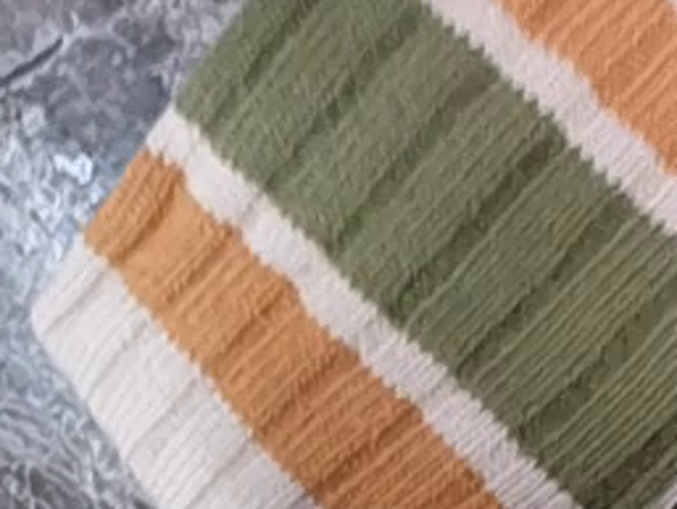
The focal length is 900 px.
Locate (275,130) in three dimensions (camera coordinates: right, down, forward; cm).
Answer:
(-0.8, -1.6, 11.3)

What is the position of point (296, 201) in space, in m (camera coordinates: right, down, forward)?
(-0.005, -0.007, 0.113)

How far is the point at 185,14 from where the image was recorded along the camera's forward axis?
134 millimetres

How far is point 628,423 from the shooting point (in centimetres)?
10.1

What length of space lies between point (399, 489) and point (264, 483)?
1.8cm

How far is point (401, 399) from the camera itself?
0.361 feet

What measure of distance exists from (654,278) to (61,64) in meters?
0.097

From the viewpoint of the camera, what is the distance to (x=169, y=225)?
11.8 cm

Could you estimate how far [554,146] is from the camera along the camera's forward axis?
10.4 cm

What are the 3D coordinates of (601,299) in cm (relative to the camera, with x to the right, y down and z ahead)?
(3.1, 0.5, 10.4)

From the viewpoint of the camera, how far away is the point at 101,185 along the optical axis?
0.459 ft

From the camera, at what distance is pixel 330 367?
112mm

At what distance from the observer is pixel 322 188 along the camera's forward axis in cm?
11.2

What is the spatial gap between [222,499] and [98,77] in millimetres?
69

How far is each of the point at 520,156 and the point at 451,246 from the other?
1.4 centimetres

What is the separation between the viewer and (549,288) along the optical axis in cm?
10.6

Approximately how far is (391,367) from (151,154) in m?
0.042
